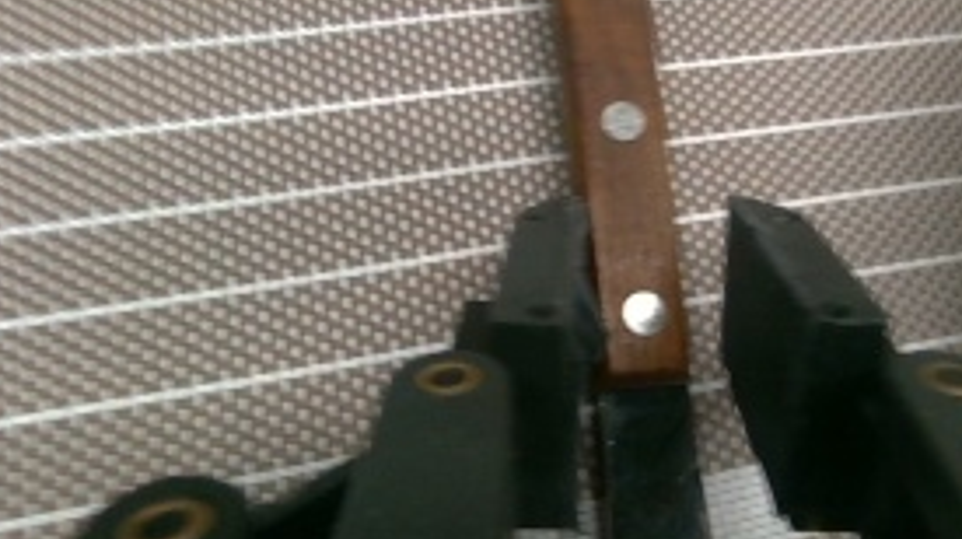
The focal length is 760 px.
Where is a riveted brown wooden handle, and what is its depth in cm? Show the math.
Location: (620, 169)
Endpoints: (566, 112), (660, 100)
Apparent span = √((660 - 566)² + (112 - 100)²) = 95 px
Real span ≈ 1.3 cm
Depth = focal length · real span / apparent span = 760 · 1.3 / 95 = 10.4 cm
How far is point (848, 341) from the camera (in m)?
0.072
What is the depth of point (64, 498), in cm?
9.8
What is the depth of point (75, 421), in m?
0.100
